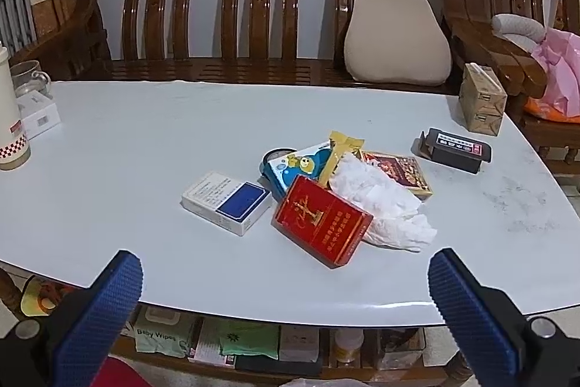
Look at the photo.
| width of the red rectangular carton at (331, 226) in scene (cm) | 5.9 |
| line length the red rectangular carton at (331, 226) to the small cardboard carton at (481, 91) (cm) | 36.1 |
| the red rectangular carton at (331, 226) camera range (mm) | 335 |
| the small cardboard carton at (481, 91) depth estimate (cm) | 50.9 |
